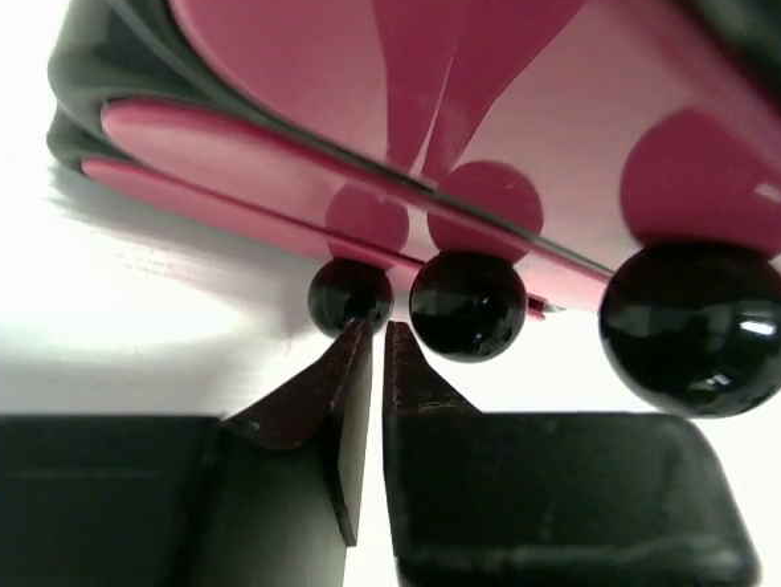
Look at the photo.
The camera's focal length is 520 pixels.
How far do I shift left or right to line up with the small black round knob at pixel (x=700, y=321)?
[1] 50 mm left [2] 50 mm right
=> 2
